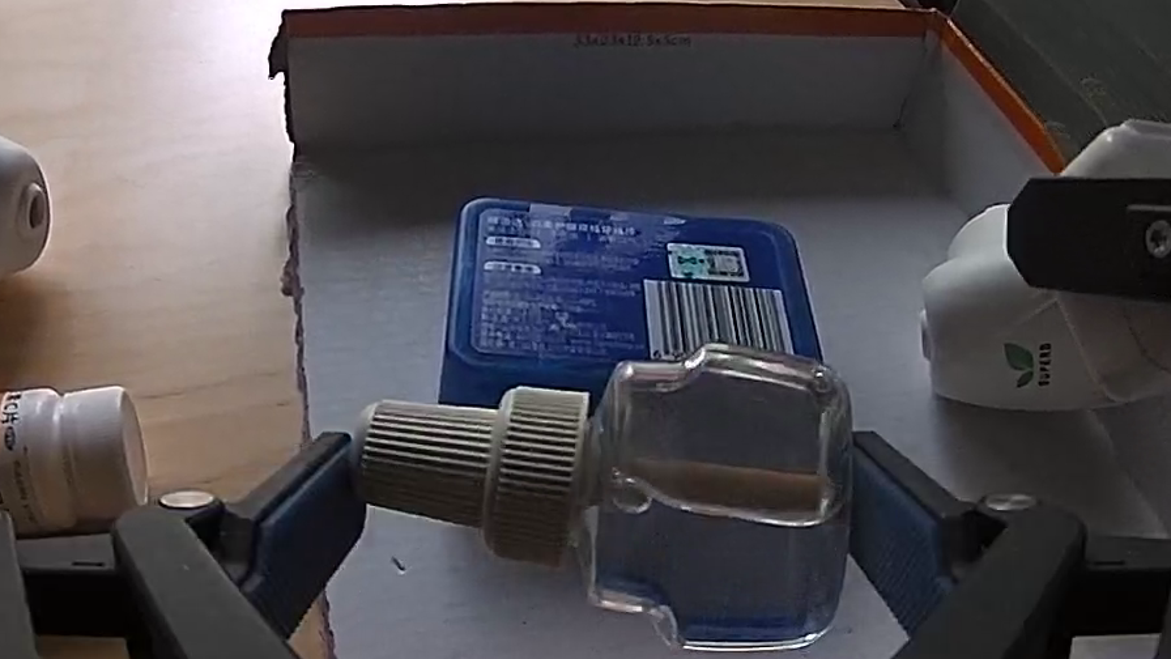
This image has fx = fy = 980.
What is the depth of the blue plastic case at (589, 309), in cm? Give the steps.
True size: about 8.3 cm
Edges: (449, 299), (814, 327)
Size in pixels = sqrt((814 - 449)^2 + (327 - 299)^2) = 366 px
Distance from the camera = focal length * true size / size in pixels = 980 * 8.3 / 366 = 22.2 cm
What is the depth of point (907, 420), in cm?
24.3
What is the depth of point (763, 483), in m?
0.124
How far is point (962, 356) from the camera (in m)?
0.232
